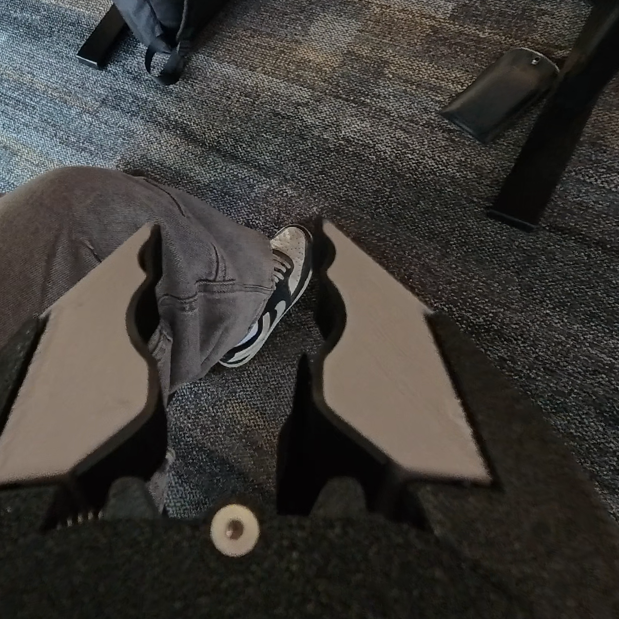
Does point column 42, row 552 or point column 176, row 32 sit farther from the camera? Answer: point column 176, row 32
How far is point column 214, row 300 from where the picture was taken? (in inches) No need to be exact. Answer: 14 inches
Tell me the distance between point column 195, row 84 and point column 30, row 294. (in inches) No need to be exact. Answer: 35 inches
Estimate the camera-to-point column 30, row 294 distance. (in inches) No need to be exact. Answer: 9 inches
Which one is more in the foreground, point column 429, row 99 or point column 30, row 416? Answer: point column 30, row 416
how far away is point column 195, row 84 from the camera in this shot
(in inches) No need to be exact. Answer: 36 inches
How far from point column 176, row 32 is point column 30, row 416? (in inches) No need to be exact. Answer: 42 inches
